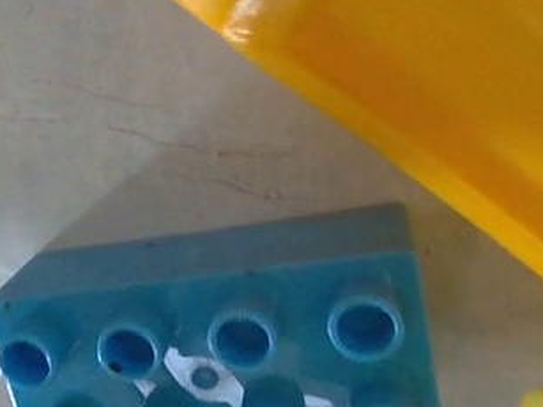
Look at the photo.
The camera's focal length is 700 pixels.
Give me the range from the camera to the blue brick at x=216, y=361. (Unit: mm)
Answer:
Close to 98 mm.
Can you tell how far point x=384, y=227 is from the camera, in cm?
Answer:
Estimated at 10.1 cm.
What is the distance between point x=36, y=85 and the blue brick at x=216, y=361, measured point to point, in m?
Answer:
~0.052 m
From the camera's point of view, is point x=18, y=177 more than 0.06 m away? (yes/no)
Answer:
Yes.
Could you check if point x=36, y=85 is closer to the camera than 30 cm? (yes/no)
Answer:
Yes.
